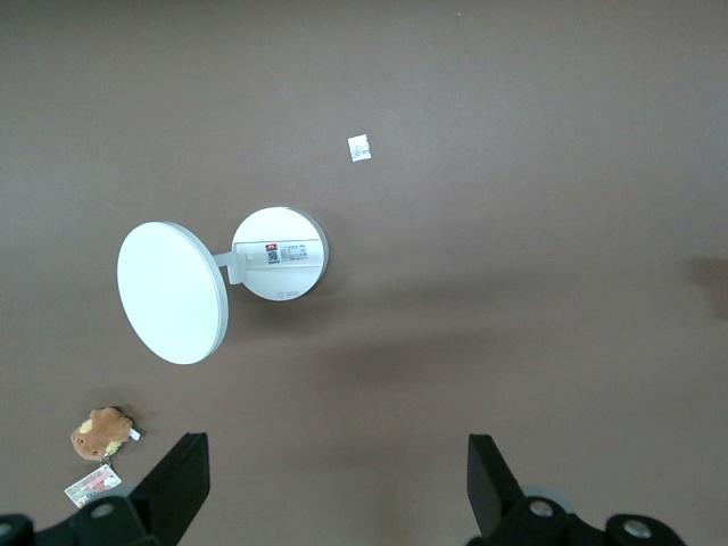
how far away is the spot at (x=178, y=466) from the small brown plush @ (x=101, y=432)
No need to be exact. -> From the small brown plush @ (x=101, y=432) to the spot at (x=178, y=466) it is 607 mm.
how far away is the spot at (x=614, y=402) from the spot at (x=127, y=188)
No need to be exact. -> From the spot at (x=127, y=188) to the spot at (x=614, y=402) it is 707 mm.
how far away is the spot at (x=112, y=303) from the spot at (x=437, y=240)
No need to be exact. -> From the spot at (x=437, y=240) to the spot at (x=112, y=303) it is 456 mm.
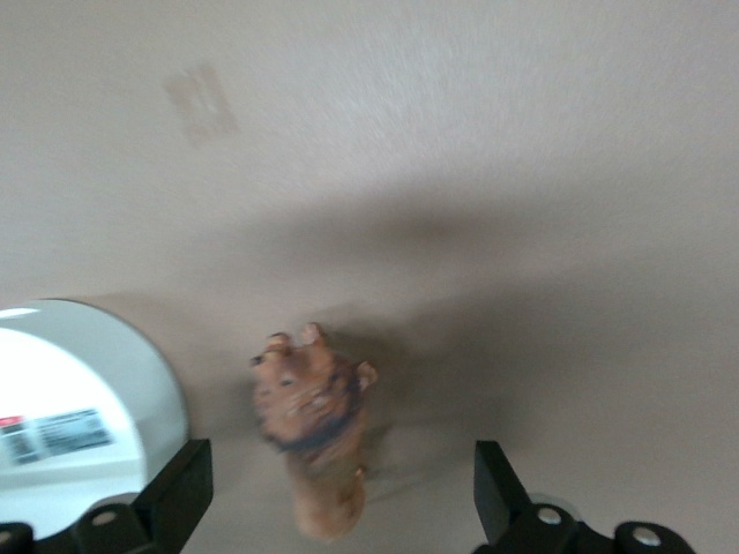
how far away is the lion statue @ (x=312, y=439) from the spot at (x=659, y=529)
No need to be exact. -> From the spot at (x=659, y=529) to the lion statue @ (x=312, y=439) it is 90 mm.
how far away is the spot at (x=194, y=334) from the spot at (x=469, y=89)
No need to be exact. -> From the spot at (x=469, y=89) to the spot at (x=194, y=334) it is 159 mm.
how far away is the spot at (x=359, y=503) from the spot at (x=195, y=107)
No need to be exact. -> From the spot at (x=195, y=107) to the spot at (x=359, y=503) it is 173 mm.
